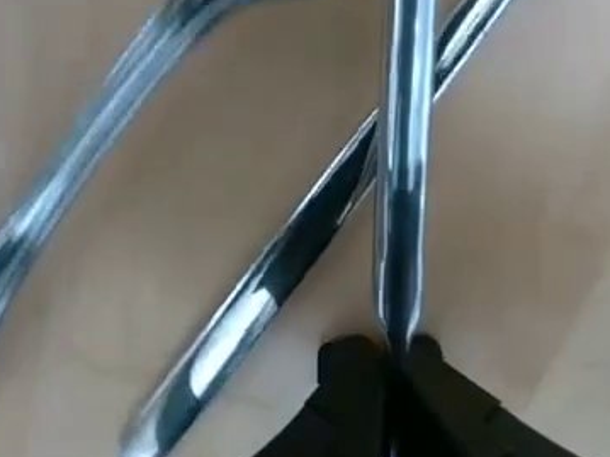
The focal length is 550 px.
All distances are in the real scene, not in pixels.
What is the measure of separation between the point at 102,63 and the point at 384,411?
0.067 m

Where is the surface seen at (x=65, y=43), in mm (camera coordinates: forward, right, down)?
(86, -36, -28)

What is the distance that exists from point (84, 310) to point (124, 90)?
0.039 meters

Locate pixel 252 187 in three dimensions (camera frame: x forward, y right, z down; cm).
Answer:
(9.1, -0.8, -0.7)

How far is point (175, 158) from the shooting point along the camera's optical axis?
0.295 feet

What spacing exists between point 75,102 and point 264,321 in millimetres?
47

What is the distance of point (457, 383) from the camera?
0.079 m

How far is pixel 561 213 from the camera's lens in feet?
0.299

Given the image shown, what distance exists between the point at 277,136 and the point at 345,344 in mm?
38

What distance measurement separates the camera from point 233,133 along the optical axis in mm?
88

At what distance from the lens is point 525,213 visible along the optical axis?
0.300 feet

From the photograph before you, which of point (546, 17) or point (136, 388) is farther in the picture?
point (136, 388)

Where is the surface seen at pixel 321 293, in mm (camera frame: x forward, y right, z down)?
(96, 3, 11)

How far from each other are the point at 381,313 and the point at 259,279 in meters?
0.022

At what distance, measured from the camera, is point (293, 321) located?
98mm

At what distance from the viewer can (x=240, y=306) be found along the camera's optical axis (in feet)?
0.319

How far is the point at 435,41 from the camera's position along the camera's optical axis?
82 millimetres

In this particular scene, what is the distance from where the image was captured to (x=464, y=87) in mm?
85

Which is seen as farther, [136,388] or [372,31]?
[136,388]
